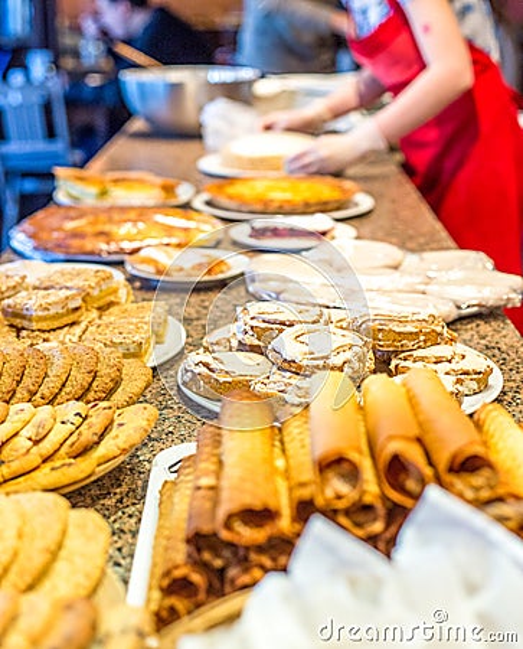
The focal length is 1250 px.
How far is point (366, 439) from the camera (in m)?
1.054
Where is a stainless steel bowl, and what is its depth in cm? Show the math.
Pixel: (182, 93)
Endpoints: (124, 100), (260, 75)
Apparent span = sqrt((260 - 124)**2 + (100 - 75)**2) = 138 px
Physical span ~ 29.3 cm
Distance from the camera = focal length * physical span / apparent span = 1250 * 29.3 / 138 = 265.4 cm
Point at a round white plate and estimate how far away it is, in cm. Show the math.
Pixel: (337, 214)
Endpoints: (193, 208), (373, 208)
Apparent span = 373 - 193 = 180 px
Physical span ~ 28.9 cm
Distance from the camera = focal length * physical span / apparent span = 1250 * 28.9 / 180 = 200.7 cm
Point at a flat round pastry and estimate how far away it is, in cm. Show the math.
Pixel: (113, 228)
Endpoints: (18, 232), (221, 224)
Apparent span = sqrt((221 - 18)**2 + (232 - 224)**2) = 203 px
Physical span ~ 28.7 cm
Distance from the camera = focal length * physical span / apparent span = 1250 * 28.7 / 203 = 176.7 cm
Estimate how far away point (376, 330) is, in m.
1.302
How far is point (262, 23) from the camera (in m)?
3.349
